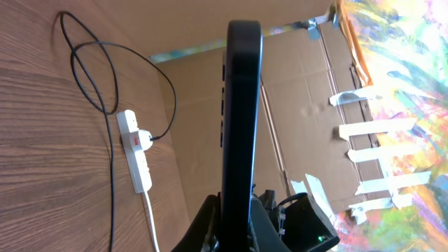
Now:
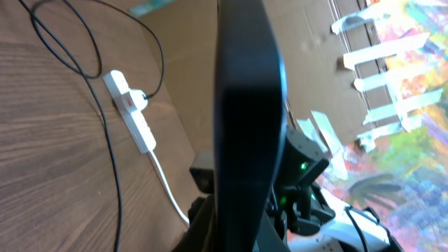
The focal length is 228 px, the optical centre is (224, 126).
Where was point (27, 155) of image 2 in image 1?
[35, 180]
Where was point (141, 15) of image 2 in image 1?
[159, 62]
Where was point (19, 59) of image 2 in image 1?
[53, 90]
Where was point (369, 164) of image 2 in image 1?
[360, 237]
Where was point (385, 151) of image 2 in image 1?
[376, 226]
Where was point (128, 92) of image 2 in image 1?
[137, 132]
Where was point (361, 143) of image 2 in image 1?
[352, 214]
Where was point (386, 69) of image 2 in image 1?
[377, 145]
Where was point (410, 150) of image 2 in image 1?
[401, 228]
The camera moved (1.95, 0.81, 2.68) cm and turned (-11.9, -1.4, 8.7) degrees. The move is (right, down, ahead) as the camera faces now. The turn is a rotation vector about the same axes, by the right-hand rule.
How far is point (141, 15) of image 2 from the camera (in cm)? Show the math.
Match in image 1: (159, 62)
Lens distortion: small
With the camera's turn undone = (159, 62) rotated by (11.9, 1.4, -8.7) degrees = (147, 19)
Parallax in x = 147 - 141 = 6 px, too small to triangulate
Depth by eye ≈ 91.7 cm
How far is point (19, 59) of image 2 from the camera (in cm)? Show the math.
Match in image 1: (53, 90)
Lens distortion: small
With the camera's turn undone = (53, 90) rotated by (11.9, 1.4, -8.7) degrees = (47, 68)
Parallax in x = 47 - 19 = 28 px
Pixels from centre = 47 - 224 = -177 px
Depth = (focal length · move right - pixels from centre · move ahead) / parallax = (228 · 1.95 - (-177) · 2.68) / 28 = (444.6 - (-474.36)) / 28 = 918.96 / 28 = 32.8 cm
